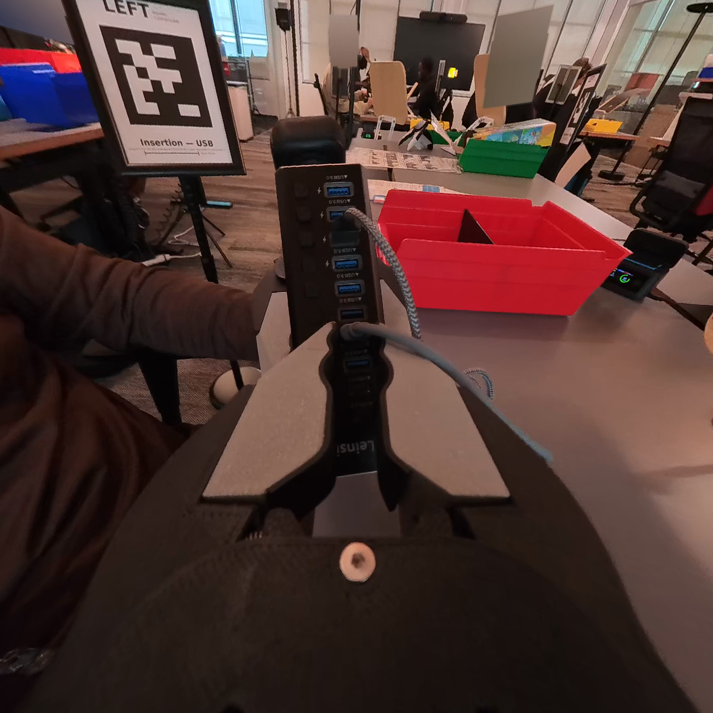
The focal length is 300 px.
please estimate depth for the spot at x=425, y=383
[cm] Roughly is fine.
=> roughly 10 centimeters
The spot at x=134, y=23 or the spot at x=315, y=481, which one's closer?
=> the spot at x=315, y=481
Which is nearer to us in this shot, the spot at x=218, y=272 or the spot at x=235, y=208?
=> the spot at x=218, y=272
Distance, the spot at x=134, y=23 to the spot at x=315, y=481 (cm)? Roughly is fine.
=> roughly 90 centimeters
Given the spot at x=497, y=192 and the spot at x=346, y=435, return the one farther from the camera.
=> the spot at x=497, y=192
